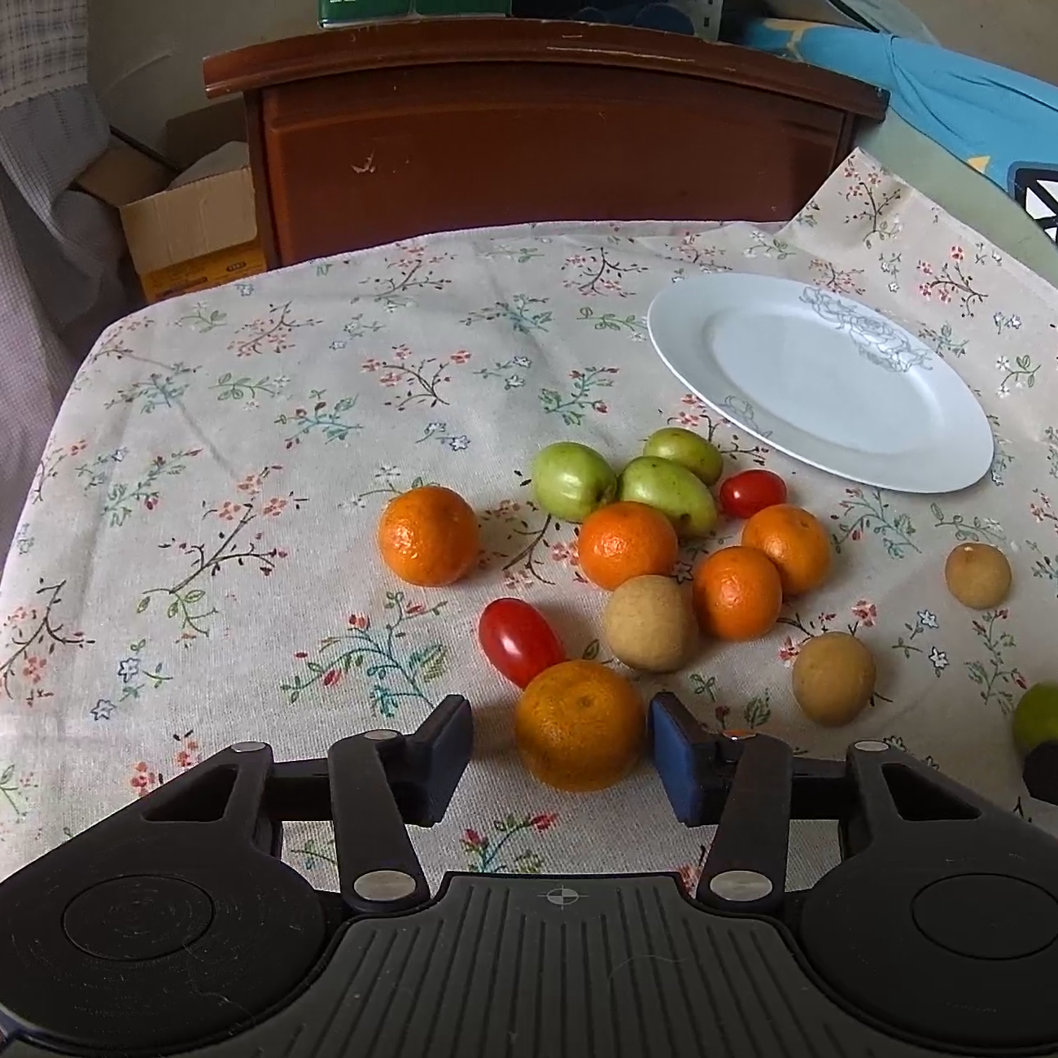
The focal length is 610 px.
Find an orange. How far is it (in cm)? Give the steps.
Location: (579, 718)
Edge pixels: (580, 660), (580, 791)
Size in pixels = 791 - 660 = 131 px
True size ≈ 3.4 cm
Depth = focal length · true size / size in pixels = 610 · 3.4 / 131 = 15.8 cm
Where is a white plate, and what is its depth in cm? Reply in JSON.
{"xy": [800, 365], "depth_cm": 30.7}
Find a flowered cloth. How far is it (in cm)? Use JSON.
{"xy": [198, 592], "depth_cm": 18.9}
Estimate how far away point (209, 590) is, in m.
0.190
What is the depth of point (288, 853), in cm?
13.8
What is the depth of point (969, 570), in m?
0.201
